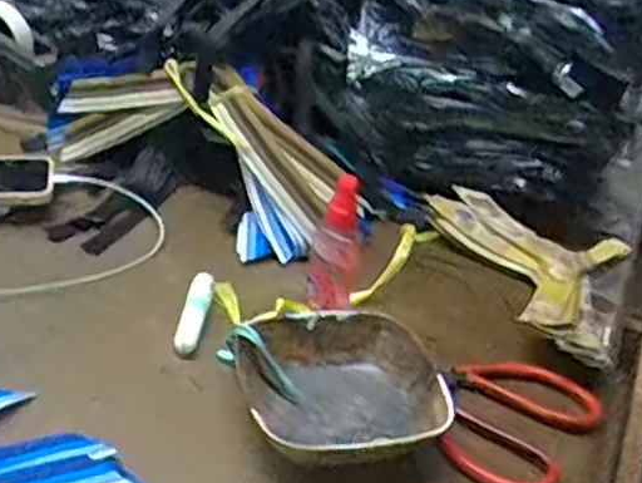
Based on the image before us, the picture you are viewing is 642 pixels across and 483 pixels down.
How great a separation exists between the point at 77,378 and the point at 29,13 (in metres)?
0.616

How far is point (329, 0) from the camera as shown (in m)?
0.832

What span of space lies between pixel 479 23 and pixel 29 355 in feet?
1.480

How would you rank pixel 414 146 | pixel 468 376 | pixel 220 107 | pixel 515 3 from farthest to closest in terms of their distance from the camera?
pixel 414 146, pixel 220 107, pixel 515 3, pixel 468 376

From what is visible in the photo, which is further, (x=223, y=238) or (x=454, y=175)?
(x=454, y=175)

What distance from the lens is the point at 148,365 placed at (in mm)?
596

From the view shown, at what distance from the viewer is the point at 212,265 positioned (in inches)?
28.43

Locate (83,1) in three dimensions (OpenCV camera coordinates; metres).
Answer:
(-0.282, -0.285, 0.987)

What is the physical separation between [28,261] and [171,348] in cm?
17.6

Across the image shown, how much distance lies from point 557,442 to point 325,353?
0.540 ft

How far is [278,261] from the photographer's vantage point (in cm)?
73.6

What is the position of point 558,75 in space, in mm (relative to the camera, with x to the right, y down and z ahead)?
(194, -136, 699)

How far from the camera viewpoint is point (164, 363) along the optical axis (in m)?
0.597

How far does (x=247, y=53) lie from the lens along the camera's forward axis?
0.794 meters

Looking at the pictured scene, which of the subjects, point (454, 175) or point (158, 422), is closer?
point (158, 422)

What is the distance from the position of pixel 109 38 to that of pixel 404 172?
39.8cm

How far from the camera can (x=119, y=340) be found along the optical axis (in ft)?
2.024

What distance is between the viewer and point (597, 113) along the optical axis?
2.416 ft

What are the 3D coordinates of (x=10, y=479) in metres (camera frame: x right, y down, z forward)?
(-0.180, 0.139, 0.486)

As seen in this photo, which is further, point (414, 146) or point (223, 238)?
point (414, 146)

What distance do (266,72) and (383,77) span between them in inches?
4.44

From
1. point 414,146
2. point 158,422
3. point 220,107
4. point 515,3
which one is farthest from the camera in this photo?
point 414,146

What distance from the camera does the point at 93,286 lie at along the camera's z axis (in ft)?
2.217
